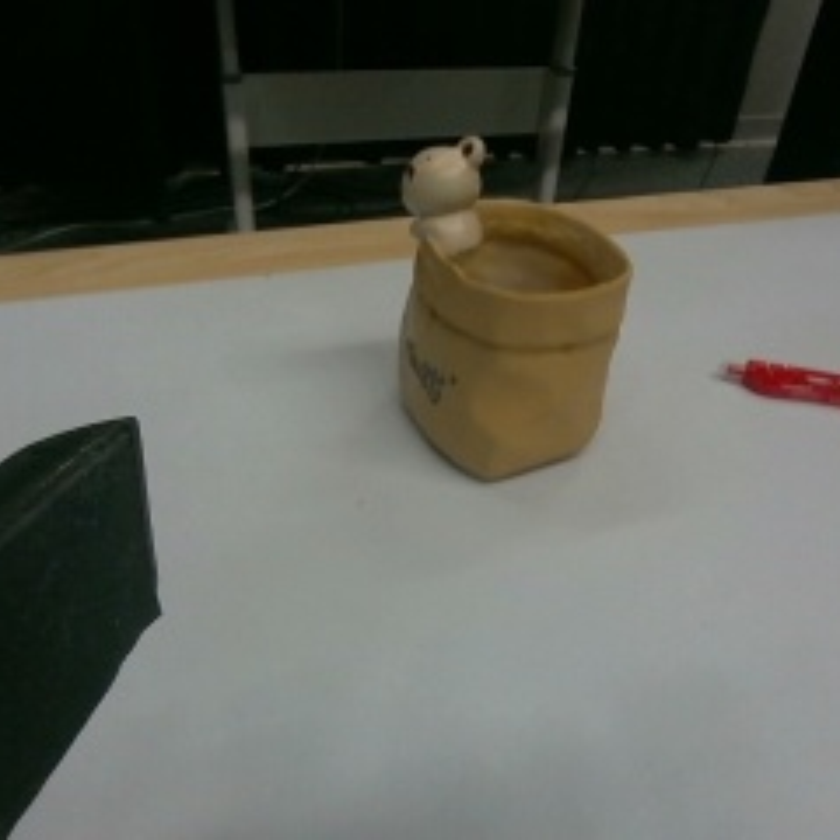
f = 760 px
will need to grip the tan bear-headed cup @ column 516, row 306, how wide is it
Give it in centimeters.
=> 7.5 centimeters wide.
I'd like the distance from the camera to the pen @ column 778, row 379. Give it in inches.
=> About 13.3 inches from the camera.
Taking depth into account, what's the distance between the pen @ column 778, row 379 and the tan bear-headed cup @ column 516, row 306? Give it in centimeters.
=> My estimate is 16.2 centimeters.
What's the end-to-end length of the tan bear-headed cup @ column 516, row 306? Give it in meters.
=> I'd say 0.107 meters.
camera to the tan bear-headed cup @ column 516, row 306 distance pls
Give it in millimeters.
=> About 237 millimeters from the camera.
